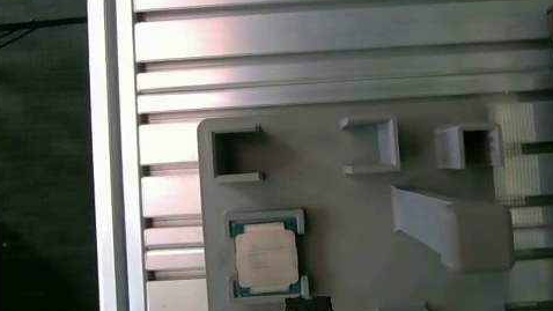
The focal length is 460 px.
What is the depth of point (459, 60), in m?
0.35
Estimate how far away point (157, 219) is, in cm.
35.4
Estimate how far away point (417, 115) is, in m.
0.34
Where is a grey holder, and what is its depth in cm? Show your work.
Pixel: (471, 236)
Endpoints: (445, 266), (457, 199)
Span in pixels = sqrt((457 - 445)**2 + (266 - 199)**2) = 68 px
Actual span ~ 3.1 cm
Distance from the camera = focal length * actual span / span in pixels = 460 * 3.1 / 68 = 21.0 cm
